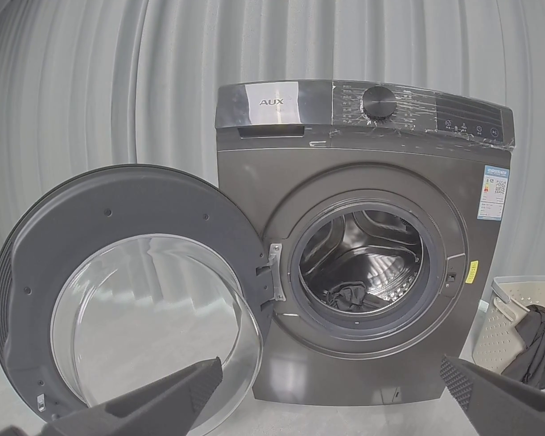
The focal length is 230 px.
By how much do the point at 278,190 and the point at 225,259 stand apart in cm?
16.1

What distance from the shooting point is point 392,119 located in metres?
0.355

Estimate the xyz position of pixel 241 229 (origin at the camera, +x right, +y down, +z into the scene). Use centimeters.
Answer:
(-5.2, 1.8, 38.7)

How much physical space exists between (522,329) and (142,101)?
1643 millimetres

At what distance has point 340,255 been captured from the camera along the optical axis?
29.59 inches

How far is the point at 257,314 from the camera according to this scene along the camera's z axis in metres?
0.429

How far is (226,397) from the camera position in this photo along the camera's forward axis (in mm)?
316

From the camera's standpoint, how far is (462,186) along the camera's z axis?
350 mm

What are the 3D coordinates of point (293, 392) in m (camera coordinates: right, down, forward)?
(0.040, 0.499, 0.562)

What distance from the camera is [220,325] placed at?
368 mm

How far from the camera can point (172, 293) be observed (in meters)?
0.322

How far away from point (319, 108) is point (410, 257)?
22.70 inches

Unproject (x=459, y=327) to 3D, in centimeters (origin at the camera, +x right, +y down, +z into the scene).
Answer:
(44.5, 26.4, 40.7)

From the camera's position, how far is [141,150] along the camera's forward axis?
102.2 cm

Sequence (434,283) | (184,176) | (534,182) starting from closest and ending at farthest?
1. (184,176)
2. (434,283)
3. (534,182)

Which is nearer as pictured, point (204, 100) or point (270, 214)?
point (270, 214)

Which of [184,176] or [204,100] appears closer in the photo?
[184,176]

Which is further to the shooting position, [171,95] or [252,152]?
[171,95]

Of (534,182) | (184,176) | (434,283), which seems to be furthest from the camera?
(534,182)

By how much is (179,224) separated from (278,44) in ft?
2.978

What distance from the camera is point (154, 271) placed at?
301mm

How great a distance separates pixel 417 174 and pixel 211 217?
14.33 inches

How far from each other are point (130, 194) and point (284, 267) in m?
0.319
